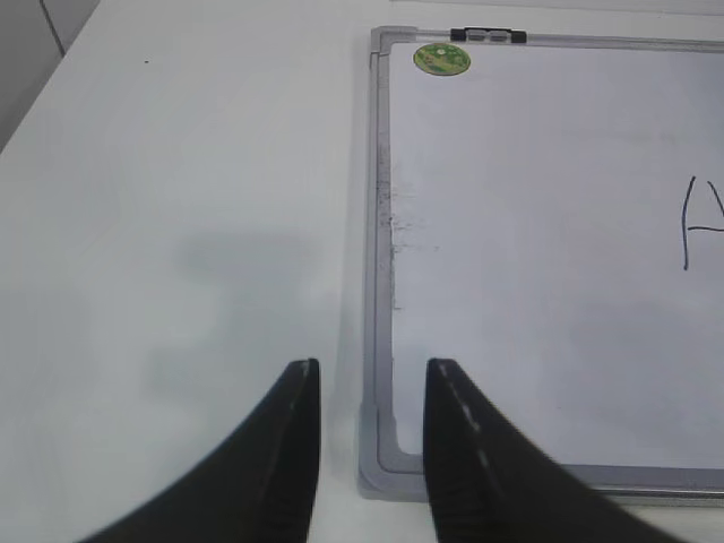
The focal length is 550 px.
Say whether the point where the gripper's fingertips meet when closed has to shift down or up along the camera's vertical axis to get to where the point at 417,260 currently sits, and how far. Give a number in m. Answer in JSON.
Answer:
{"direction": "up", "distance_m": 0.027}

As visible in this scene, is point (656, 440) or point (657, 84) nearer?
point (656, 440)

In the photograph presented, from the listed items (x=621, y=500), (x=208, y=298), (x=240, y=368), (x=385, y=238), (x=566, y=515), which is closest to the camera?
(x=566, y=515)

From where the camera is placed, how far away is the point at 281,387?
0.103m

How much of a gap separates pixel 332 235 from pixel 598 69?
31.8 cm

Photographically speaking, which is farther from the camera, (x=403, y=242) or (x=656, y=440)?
(x=403, y=242)

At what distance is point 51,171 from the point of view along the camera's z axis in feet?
1.420

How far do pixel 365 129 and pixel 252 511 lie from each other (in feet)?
1.403

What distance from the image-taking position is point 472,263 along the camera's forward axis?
384 millimetres

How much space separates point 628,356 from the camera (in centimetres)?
34.2

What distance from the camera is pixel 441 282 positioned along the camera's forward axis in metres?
0.374

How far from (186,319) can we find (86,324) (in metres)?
0.061

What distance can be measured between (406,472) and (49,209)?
312 millimetres

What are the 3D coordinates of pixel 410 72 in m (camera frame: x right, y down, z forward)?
(0.044, -0.167, 0.518)

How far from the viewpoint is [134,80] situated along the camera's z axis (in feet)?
1.661

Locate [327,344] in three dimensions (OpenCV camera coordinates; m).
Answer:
(-0.022, 0.056, 0.345)

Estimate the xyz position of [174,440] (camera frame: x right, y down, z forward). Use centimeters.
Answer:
(-10.3, 10.2, 30.7)

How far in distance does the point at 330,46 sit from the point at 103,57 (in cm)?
21.4

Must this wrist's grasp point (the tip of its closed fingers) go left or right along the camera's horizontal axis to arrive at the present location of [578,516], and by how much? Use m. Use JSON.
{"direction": "right", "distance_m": 0.023}

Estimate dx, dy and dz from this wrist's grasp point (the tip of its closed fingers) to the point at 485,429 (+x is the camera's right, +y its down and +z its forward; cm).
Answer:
(1.7, -0.4, -3.3)

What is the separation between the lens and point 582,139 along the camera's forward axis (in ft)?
1.525

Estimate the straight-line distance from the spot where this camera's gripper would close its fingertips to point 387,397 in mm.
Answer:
208

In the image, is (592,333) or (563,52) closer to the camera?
(592,333)

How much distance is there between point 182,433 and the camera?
1.014ft

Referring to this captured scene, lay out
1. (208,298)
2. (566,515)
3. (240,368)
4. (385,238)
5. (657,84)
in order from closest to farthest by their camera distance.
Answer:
(566,515), (240,368), (208,298), (385,238), (657,84)

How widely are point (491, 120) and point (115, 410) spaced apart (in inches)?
14.15

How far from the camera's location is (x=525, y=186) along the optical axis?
0.431 m
